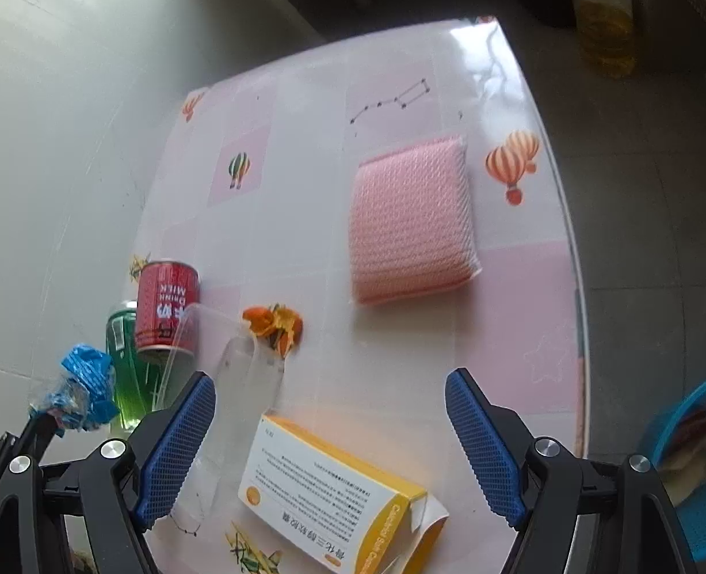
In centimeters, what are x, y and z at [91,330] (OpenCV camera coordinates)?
(-42.8, 7.3, 45.9)

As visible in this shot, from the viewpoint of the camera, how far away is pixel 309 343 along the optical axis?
250 mm

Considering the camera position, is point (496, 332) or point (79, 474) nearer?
point (79, 474)

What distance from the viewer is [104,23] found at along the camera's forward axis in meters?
0.404

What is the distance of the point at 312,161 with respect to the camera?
0.305 metres

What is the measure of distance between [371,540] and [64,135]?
67.1cm

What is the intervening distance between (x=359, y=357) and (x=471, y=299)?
80mm

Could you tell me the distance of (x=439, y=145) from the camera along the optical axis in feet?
0.681

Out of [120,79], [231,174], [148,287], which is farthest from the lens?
[120,79]

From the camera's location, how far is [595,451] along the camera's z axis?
0.452 meters

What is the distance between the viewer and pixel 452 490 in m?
0.168

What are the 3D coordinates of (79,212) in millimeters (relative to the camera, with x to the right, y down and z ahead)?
(-447, -122, 439)

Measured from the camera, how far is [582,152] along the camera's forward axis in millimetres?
598

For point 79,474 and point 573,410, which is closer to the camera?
point 79,474

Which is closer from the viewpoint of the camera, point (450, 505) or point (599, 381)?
point (450, 505)

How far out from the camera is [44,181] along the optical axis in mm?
378

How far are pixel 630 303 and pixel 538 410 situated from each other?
52.4cm

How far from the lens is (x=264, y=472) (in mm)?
197

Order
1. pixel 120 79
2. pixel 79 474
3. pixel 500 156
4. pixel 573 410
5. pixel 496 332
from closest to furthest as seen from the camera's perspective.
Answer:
pixel 79 474 < pixel 573 410 < pixel 496 332 < pixel 500 156 < pixel 120 79

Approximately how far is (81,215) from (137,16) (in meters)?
0.448

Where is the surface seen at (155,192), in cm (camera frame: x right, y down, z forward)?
(-32.7, -15.9, 50.4)

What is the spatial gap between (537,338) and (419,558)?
0.455 ft

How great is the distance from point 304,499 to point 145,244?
1.467 feet
